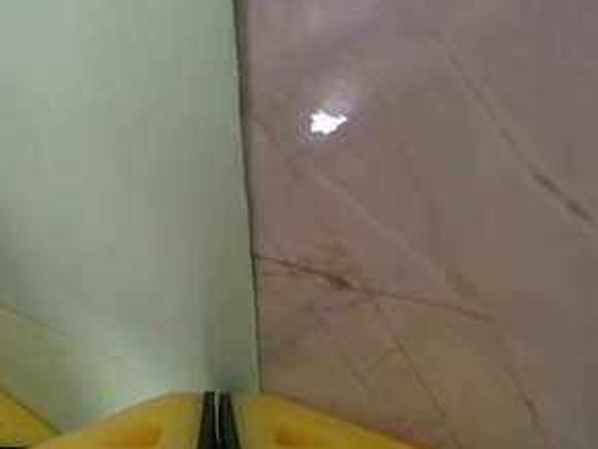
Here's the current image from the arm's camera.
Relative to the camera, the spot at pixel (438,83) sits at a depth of 6.1 centimetres.
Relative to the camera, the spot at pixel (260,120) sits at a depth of 7.2 centimetres.
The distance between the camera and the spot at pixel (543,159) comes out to 6.0 centimetres.
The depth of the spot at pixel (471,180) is 6.4 centimetres.
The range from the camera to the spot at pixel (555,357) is 6.9 centimetres.
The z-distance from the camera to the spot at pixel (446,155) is 6.4 centimetres.
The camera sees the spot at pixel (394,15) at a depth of 6.0 centimetres.
